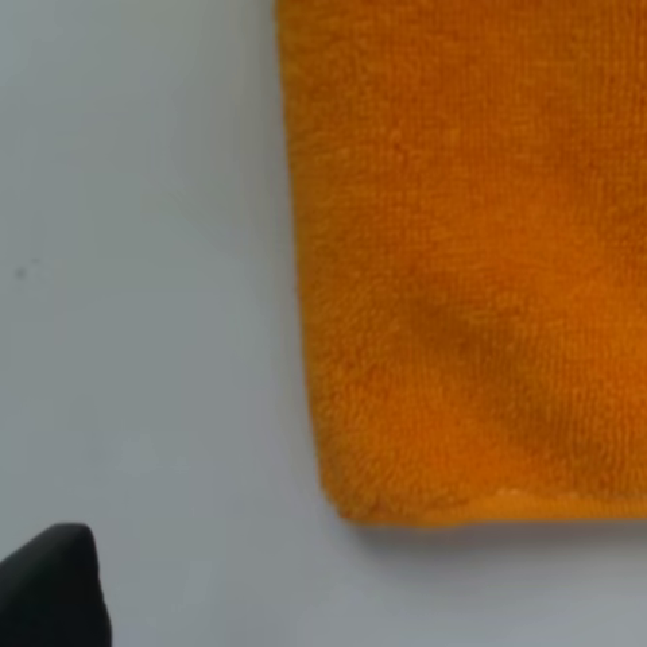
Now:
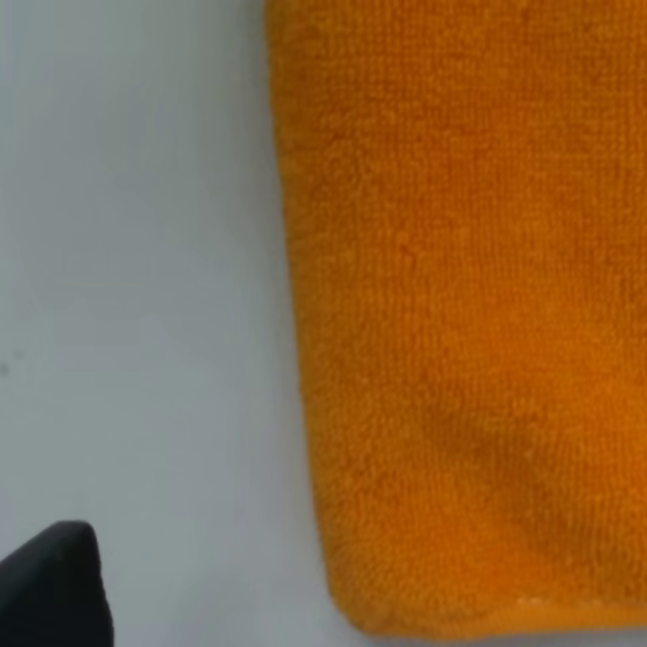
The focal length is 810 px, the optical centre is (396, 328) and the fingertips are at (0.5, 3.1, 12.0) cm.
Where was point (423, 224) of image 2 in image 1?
[416, 124]
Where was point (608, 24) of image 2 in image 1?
out of view
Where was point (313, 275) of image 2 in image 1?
[311, 174]
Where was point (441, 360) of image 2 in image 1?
[429, 254]
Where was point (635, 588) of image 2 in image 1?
[609, 480]
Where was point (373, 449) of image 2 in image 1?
[364, 342]
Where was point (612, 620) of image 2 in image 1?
[587, 511]
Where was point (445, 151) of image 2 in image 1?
[438, 55]
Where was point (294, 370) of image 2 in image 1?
[292, 270]
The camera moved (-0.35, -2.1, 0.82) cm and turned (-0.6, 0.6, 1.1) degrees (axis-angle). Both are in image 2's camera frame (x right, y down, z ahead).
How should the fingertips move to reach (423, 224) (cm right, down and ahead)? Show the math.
Match in image 1: (416, 124)
Lens distortion: small
With the camera's turn undone = (416, 124) rotated by (0.6, -0.6, -1.1) degrees = (404, 115)
Shift in y = 115 − 224 = -109 px
Pixels from centre = 115 − 328 = -213 px
Depth = (focal length × move down − pixels from centre × move ahead) ÷ shift = (810 × (-2.1) − (-213) × 0.82) ÷ (-109) = (-1701 − (-174.66)) ÷ (-109) = -1526.34 ÷ (-109) = 14.0 cm
Right of the camera = (x − centre x) × depth ÷ focal length = (423 − 396) × 14.0 ÷ 810 = 0.5 cm
Down from the camera = (y − centre y) × depth ÷ focal length = (224 − 328) × 14.0 ÷ 810 = -1.8 cm
Offset = (right, down, depth) − fingertips = (0.5, -1.8, 14.0) − (0.5, 3.1, 12.0) = (0.0, -4.9, 2.0) cm
Between the fingers? no
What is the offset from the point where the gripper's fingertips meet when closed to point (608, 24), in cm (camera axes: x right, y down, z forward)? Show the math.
Match in image 1: out of view, so can't triangulate
Estimated depth ≈ 14.1 cm
Right of the camera = (x − centre x) × depth ÷ focal length = (608 − 396) × 14.1 ÷ 810 = 3.7 cm
Down from the camera = (y − centre y) × depth ÷ focal length = (24 − 328) × 14.1 ÷ 810 = -5.3 cm
Offset = (right, down, depth) − fingertips = (3.7, -5.3, 14.1) − (0.5, 3.1, 12.0) = (3.2, -8.4, 2.1) cm
Between the fingers? no
